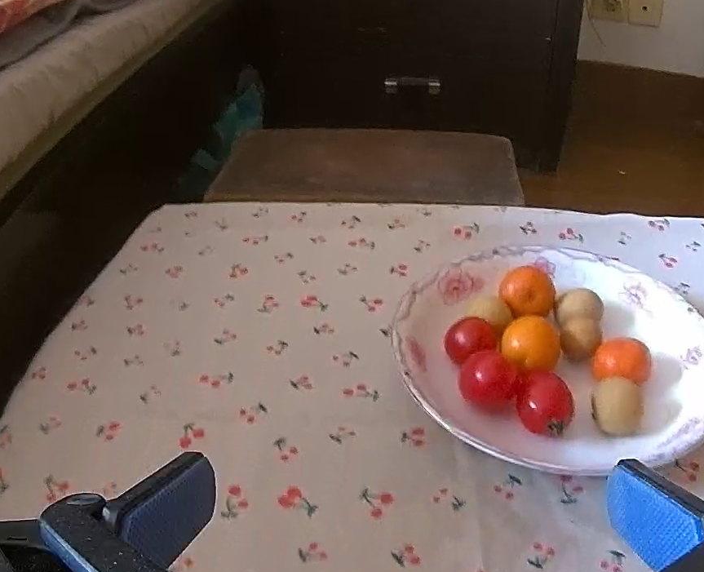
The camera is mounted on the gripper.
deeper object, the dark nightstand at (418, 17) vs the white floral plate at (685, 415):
the dark nightstand
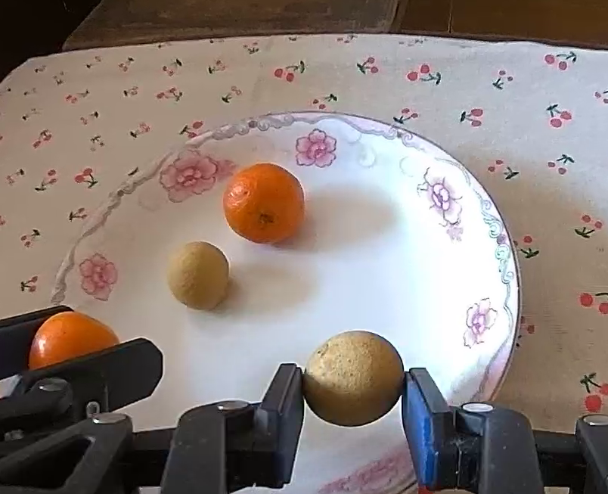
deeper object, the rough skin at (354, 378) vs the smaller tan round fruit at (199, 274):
the smaller tan round fruit
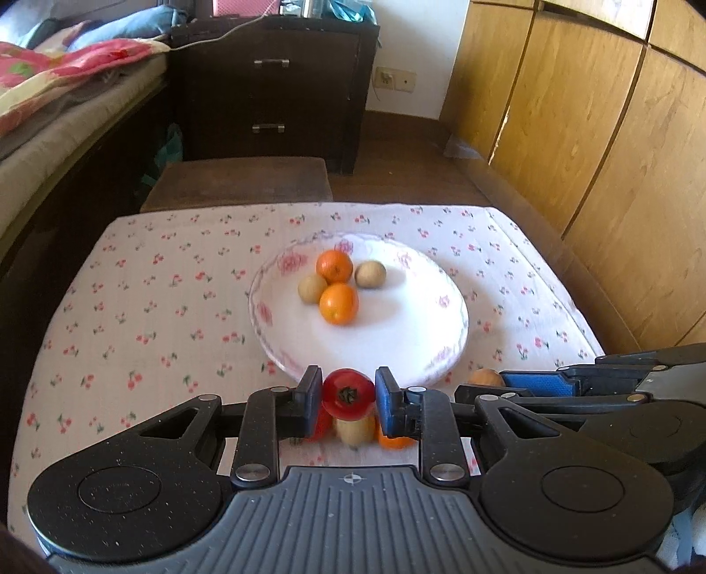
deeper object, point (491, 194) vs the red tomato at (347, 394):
point (491, 194)
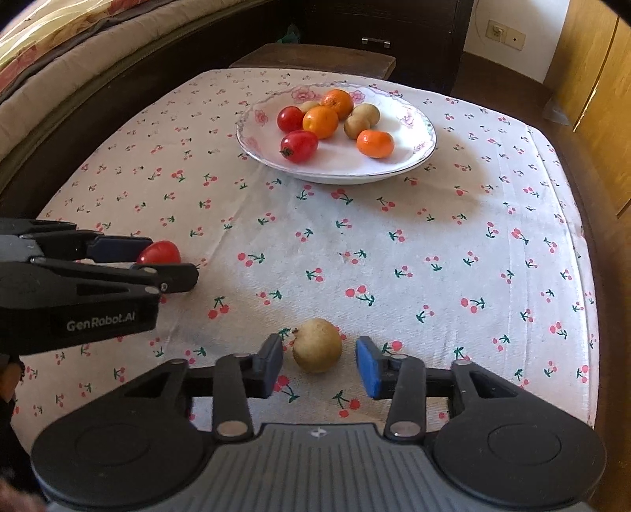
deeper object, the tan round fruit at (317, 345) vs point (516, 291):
point (516, 291)
